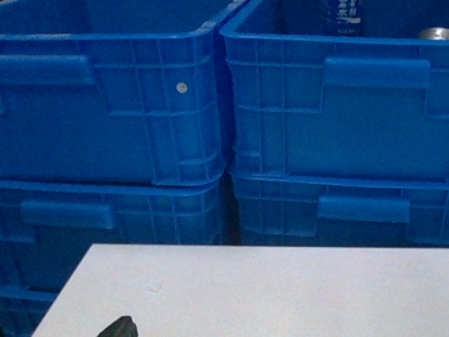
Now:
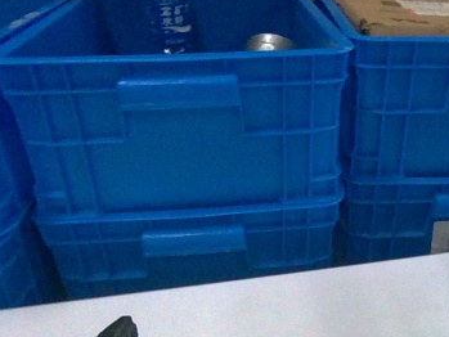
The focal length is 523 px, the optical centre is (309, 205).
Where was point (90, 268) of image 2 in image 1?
[268, 222]
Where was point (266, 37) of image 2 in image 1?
[438, 31]
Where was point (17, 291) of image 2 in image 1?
[209, 233]
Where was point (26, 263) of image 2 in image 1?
[218, 210]
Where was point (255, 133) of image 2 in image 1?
[435, 115]
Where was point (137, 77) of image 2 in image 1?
[342, 56]
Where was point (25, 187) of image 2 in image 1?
[226, 145]
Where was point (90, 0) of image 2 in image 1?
out of view
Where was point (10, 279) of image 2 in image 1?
[207, 222]
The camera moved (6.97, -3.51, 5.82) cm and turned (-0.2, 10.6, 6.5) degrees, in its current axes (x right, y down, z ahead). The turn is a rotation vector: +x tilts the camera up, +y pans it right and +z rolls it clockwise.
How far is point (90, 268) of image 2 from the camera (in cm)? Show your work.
Same point in image 1: (268, 222)
Lens distortion: small
Corrected for the turn = (268, 222) rotated by (0.2, -10.6, -6.5) degrees = (170, 231)
Parallax in x = 170 - 90 = 80 px
Pixels from centre = 170 - 309 = -139 px
Depth = (focal length × move right - pixels from centre × move ahead) / parallax = (523 × 6.97 - (-139) × 5.82) / 80 = (3645.31 - (-808.98)) / 80 = 4454.29 / 80 = 55.7 cm
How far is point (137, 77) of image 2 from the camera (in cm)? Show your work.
Same point in image 1: (342, 56)
Lens distortion: small
Corrected for the turn = (342, 56) rotated by (0.2, -10.6, -6.5) degrees = (228, 55)
Parallax in x = 228 - 137 = 91 px
Pixels from centre = 228 - 309 = -81 px
Depth = (focal length × move right - pixels from centre × move ahead) / parallax = (523 × 6.97 - (-81) × 5.82) / 91 = (3645.31 - (-471.42)) / 91 = 4116.73 / 91 = 45.2 cm
